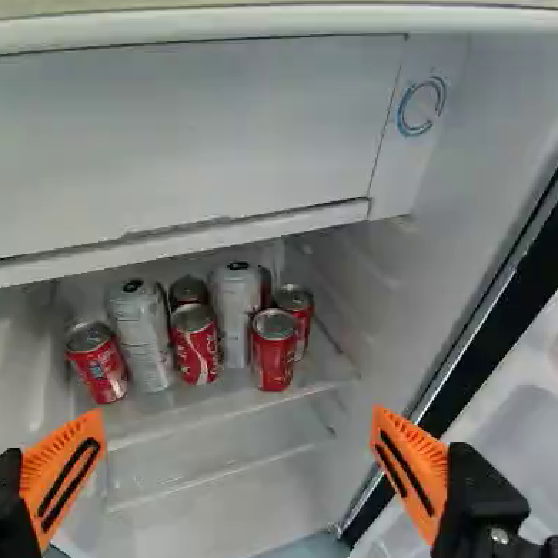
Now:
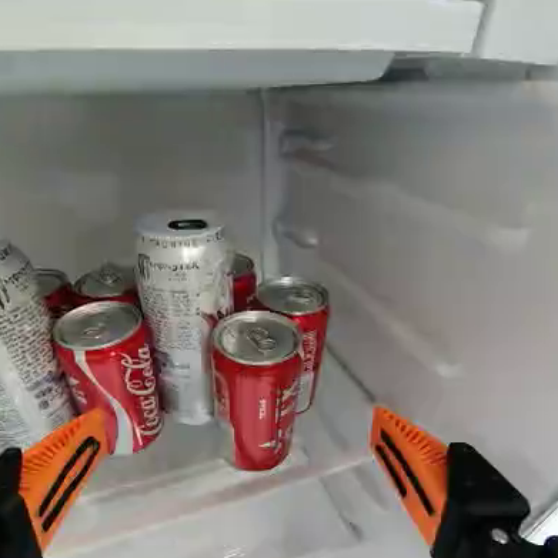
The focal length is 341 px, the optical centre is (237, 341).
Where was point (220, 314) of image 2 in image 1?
[255, 311]
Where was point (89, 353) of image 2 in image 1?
[191, 334]
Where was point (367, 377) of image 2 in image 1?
[337, 340]
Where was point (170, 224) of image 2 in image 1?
[229, 266]
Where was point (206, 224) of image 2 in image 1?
[247, 265]
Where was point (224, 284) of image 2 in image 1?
[257, 296]
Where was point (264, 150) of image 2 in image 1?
hidden
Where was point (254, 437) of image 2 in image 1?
[272, 374]
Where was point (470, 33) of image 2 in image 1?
[363, 215]
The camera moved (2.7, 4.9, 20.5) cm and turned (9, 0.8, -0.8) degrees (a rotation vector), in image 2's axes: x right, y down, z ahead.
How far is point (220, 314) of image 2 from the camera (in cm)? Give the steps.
Same point in image 1: (255, 311)
Lens distortion: small
With the camera's turn undone = (255, 311) rotated by (-9, -0.8, 0.8) degrees = (250, 365)
Parallax in y = 365 - 314 = 51 px
Pixels from centre = 365 - 341 = 24 px
Depth = (focal length * move down - pixels from centre * move ahead) / parallax = (341 * 4.9 - 24 * 20.5) / 51 = (1670.9 - 492) / 51 = 1178.9 / 51 = 23.1 cm
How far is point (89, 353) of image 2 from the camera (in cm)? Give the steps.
Same point in image 1: (191, 334)
Lens distortion: small
With the camera's turn undone = (191, 334) rotated by (-9, -0.8, 0.8) degrees = (185, 387)
Parallax in x = 185 - 89 = 96 px
Pixels from centre = 185 - 237 = -52 px
Depth = (focal length * move right - pixels from centre * move ahead) / parallax = (341 * 2.7 - (-52) * 20.5) / 96 = (920.7 - (-1066)) / 96 = 1986.7 / 96 = 20.7 cm
